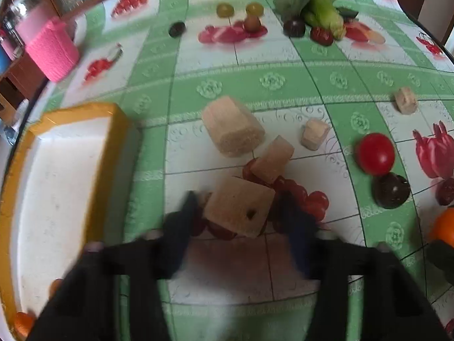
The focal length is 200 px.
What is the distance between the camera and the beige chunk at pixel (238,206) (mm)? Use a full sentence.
In this image, the depth of the beige chunk at pixel (238,206) is roughly 98 millimeters.
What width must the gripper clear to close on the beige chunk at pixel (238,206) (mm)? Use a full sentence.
A gripper closing on the beige chunk at pixel (238,206) needs an opening of about 30 millimeters.
